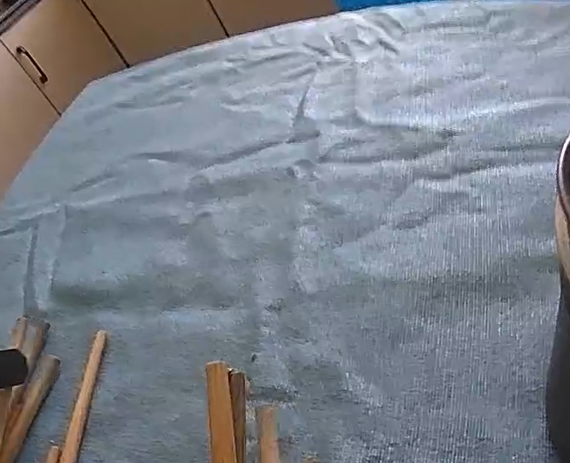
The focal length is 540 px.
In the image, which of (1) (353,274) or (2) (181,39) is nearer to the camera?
(1) (353,274)

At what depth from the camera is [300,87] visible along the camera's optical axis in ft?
1.256

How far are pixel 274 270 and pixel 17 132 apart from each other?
1.168 metres

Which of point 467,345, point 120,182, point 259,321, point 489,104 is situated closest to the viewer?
point 467,345

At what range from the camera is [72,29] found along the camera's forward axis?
1416 millimetres

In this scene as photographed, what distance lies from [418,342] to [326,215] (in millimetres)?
92

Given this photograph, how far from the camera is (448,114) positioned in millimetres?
307

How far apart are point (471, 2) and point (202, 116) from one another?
0.807ft

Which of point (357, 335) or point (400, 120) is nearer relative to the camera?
point (357, 335)

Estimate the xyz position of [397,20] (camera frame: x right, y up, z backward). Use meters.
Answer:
(0.094, 0.180, -0.416)

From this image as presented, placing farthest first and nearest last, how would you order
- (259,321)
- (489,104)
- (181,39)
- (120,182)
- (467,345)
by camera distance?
(181,39)
(120,182)
(489,104)
(259,321)
(467,345)

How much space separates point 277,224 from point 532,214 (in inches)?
5.13

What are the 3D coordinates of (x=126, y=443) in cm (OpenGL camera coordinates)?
(-7.1, -9.3, -21.7)

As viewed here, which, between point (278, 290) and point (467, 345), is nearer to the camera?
point (467, 345)

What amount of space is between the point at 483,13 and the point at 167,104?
0.272 metres

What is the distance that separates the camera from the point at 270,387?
21.4 centimetres

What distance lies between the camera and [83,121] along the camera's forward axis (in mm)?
494

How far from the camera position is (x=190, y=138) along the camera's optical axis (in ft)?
1.268

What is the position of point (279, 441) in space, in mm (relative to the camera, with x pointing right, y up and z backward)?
(-1, -80, -195)

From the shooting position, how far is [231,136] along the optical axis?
368mm

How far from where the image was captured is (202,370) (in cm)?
23.2

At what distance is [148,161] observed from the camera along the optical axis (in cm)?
38.6

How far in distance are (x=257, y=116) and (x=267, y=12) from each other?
1179 millimetres
